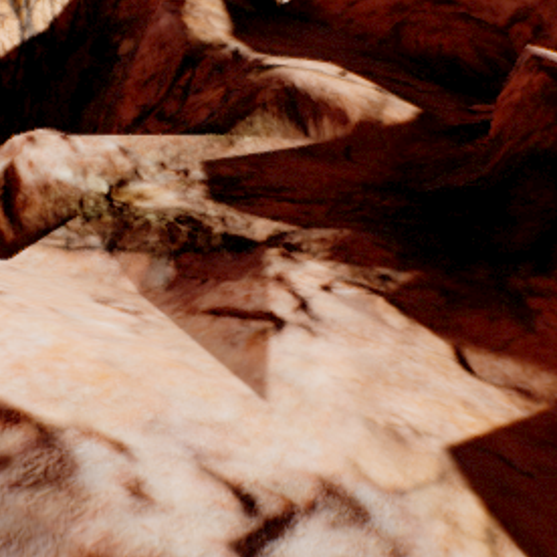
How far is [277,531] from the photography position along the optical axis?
4390 mm

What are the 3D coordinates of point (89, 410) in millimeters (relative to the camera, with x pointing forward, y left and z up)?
(4835, 1413, -940)

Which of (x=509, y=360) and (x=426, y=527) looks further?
(x=509, y=360)

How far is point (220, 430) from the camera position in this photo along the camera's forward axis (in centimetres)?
522

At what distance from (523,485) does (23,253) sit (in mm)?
6923

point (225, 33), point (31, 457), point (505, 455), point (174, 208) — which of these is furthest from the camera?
point (225, 33)

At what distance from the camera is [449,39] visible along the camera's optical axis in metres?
21.1

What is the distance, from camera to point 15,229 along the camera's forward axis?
10.2m

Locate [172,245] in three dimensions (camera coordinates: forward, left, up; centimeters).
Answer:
(994, 168, 56)

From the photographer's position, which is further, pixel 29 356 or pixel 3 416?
pixel 29 356

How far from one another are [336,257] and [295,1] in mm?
17998

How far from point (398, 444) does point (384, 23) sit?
2033 centimetres

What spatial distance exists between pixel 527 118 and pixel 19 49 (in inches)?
593

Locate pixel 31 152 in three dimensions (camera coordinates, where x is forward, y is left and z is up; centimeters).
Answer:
(1066, 434, 222)

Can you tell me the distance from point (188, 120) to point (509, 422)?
9.87 m

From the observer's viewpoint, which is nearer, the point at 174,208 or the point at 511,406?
the point at 511,406

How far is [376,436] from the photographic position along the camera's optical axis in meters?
5.95

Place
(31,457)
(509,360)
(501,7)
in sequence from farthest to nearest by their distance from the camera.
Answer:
(501,7) > (509,360) > (31,457)

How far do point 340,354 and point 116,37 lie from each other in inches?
699

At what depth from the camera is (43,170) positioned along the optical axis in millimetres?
10542

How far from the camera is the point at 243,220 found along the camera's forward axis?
1060cm

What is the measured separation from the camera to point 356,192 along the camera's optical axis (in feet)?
40.0

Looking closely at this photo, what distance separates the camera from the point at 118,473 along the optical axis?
4.32 meters
